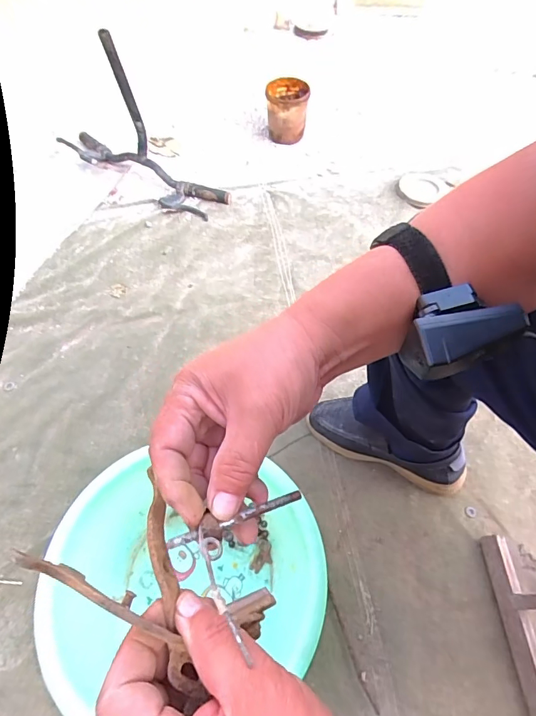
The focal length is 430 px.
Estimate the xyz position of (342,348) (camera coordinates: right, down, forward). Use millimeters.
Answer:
(47, -6, 270)

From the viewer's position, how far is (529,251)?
0.834 feet

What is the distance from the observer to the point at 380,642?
60.3cm

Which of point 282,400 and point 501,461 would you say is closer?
point 282,400

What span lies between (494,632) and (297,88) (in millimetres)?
1254

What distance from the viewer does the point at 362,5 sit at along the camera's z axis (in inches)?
61.70

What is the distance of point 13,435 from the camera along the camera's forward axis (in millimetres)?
752

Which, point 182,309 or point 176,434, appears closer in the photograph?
point 176,434

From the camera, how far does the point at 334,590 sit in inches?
24.83

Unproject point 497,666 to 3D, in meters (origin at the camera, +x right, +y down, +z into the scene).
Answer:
(0.314, 0.422, 0.582)

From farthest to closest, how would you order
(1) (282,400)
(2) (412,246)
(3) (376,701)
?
1. (3) (376,701)
2. (2) (412,246)
3. (1) (282,400)

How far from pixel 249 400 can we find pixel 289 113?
112.6 centimetres

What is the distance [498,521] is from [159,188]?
1.06m

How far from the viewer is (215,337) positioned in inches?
34.04

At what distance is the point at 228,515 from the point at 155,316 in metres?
0.72

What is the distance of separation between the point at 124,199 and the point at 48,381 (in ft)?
1.77

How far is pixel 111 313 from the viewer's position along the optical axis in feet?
2.91

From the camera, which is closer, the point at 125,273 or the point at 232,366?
the point at 232,366

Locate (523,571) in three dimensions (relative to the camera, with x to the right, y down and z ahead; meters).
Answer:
(0.381, 0.317, 0.633)

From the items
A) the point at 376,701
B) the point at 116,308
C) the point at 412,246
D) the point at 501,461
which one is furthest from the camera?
the point at 116,308

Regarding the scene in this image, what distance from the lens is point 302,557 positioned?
578mm

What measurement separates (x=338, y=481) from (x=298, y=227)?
622mm

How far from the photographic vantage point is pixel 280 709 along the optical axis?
173 millimetres
